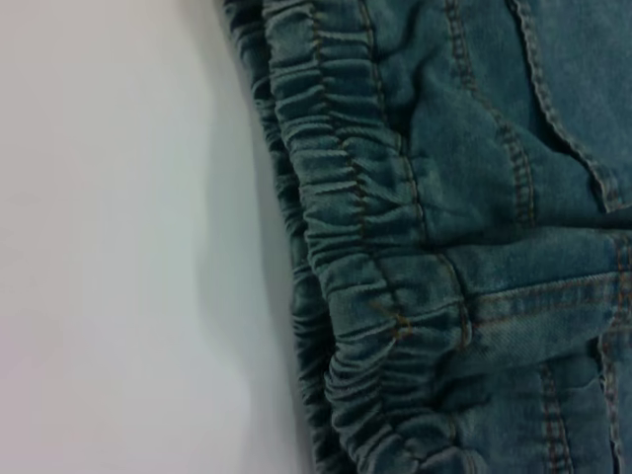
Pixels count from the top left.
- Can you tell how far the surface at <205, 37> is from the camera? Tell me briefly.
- Estimated at 7.9 in.
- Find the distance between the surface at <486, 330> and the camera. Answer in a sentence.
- It's roughly 7.6 in from the lens.
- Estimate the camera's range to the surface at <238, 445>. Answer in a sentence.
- It's 7.3 in away.
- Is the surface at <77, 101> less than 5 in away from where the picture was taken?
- no
